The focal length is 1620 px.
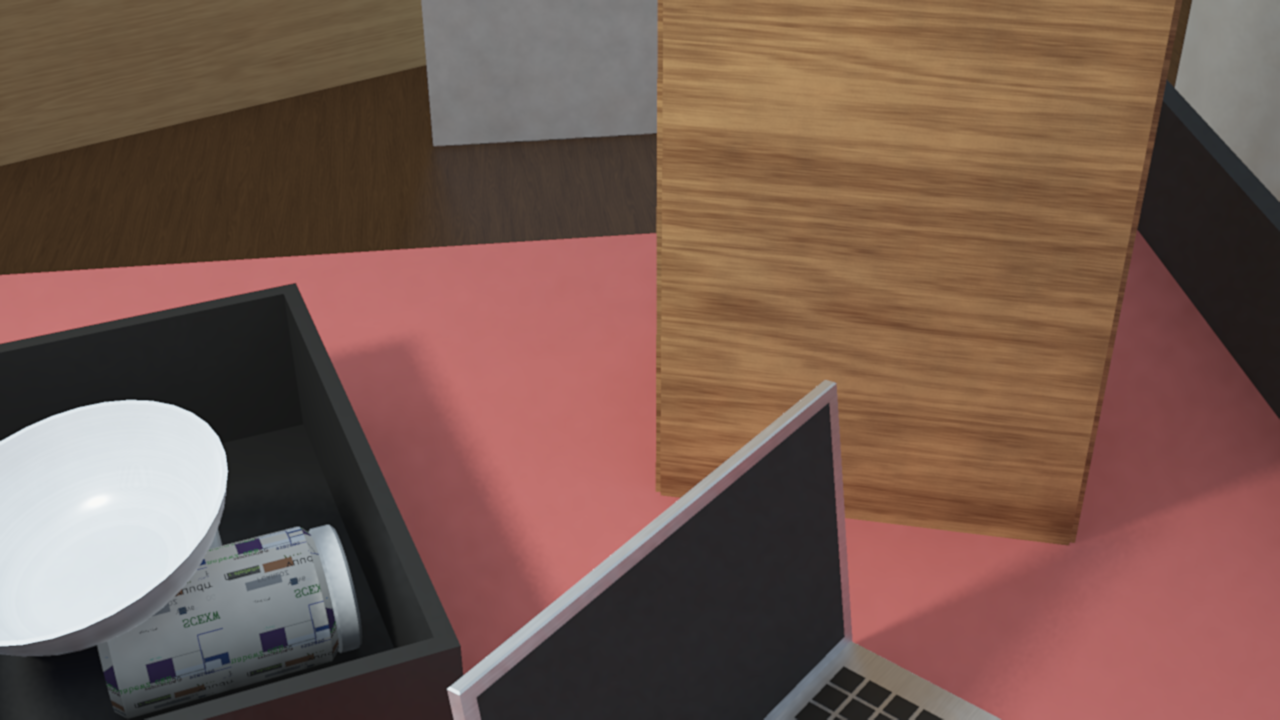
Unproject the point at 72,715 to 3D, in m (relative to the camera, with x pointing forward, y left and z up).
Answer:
(0.986, 0.345, -0.216)

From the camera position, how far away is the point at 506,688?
758 mm

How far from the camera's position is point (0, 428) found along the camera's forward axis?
1.132m

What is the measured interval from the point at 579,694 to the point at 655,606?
0.064 metres

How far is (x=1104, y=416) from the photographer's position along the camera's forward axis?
48.79 inches

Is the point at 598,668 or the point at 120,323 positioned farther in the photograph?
the point at 120,323

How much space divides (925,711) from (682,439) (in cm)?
26.2

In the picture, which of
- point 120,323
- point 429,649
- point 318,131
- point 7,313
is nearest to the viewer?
point 429,649

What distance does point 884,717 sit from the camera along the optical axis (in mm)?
970

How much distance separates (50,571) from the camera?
3.164 ft

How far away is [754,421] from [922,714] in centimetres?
23.7

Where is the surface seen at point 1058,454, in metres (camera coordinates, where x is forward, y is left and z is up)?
(1.076, -0.278, -0.063)

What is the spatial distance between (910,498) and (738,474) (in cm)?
28.3

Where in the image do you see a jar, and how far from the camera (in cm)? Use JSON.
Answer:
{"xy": [239, 622], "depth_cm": 95.5}

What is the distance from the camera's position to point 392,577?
3.182 ft

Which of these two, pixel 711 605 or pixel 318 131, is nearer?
pixel 711 605

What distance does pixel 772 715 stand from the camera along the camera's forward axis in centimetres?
96.7

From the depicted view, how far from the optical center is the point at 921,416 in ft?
3.543
